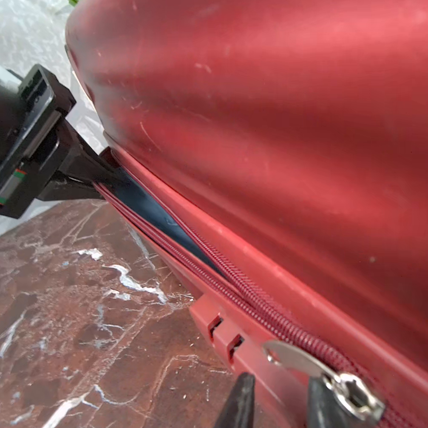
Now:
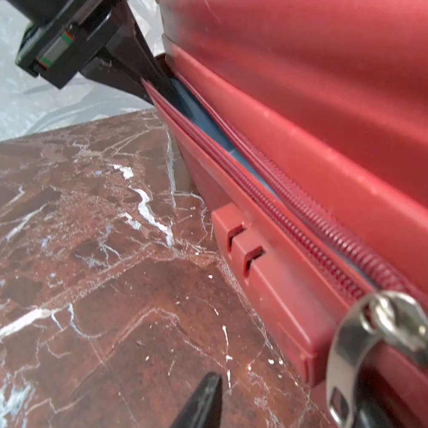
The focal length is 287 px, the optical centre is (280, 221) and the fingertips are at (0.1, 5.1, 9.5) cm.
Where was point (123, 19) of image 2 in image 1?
[70, 142]
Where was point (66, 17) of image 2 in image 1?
[17, 157]
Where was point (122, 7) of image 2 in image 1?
[68, 132]
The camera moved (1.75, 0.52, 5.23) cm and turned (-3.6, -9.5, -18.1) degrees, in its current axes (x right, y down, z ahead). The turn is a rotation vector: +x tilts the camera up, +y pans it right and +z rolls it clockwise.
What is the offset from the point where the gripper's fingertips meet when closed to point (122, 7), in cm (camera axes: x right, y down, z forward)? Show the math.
Same point in image 1: (68, 132)
Lens distortion: small, but non-square pixels can throw off triangulation
Depth by eye ~ 21.7 cm
Right of the camera ~ -11.9 cm
Down from the camera ~ -15.1 cm
Offset = (right, down, depth) - fingertips = (-11.9, -15.1, 21.7) - (0.1, 5.1, 9.5) = (-12.0, -20.2, 12.2) cm
Would the fingertips close on that exact spot? no
